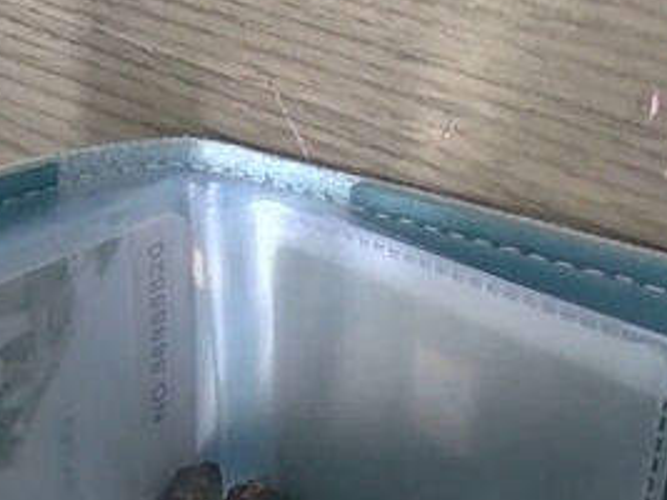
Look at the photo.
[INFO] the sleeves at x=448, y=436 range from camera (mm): 120
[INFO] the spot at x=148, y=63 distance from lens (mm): 135
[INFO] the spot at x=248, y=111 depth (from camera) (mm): 129
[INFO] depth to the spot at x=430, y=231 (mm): 118
